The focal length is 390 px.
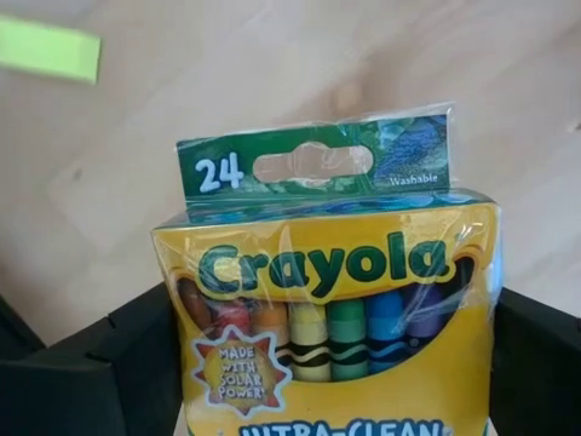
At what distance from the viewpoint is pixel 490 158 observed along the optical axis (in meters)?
0.205

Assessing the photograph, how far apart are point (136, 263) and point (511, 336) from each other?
0.599 feet

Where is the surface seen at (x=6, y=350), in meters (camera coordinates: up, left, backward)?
(-0.067, 0.143, -0.193)

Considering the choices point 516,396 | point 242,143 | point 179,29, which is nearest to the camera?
point 516,396

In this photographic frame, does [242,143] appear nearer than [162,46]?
Yes

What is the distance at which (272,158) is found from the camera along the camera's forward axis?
10.4cm

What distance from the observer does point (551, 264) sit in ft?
0.713

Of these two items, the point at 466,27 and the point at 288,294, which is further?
the point at 466,27

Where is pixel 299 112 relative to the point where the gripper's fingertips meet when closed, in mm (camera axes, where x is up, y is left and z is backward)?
(74, 4, -88)

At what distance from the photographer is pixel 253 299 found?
0.080 metres

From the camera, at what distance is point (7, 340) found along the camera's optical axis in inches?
7.74

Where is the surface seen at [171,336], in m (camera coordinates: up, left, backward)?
(-0.025, 0.025, -0.081)

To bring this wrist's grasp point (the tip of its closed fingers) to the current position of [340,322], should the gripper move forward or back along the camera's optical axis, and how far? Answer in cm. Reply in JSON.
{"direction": "back", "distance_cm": 3.0}

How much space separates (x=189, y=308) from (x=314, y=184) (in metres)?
0.044

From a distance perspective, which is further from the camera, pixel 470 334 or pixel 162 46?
pixel 162 46

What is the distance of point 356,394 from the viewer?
8.1 cm

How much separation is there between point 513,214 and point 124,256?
21.0 cm

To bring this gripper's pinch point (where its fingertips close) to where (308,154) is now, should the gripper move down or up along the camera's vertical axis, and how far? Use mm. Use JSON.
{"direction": "up", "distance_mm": 37}

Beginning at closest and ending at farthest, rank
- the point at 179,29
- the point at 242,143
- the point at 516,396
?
the point at 516,396 → the point at 242,143 → the point at 179,29

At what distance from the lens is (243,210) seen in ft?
0.308

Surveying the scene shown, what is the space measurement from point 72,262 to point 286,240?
0.174m

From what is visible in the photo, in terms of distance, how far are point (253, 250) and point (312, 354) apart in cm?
2.5

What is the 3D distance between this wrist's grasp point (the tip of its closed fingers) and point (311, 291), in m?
0.031

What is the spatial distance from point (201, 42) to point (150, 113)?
0.139 feet

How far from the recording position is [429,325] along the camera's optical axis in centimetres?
7.9

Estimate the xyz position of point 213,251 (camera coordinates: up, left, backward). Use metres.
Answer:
(-0.007, 0.016, -0.080)

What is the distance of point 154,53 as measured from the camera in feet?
0.624
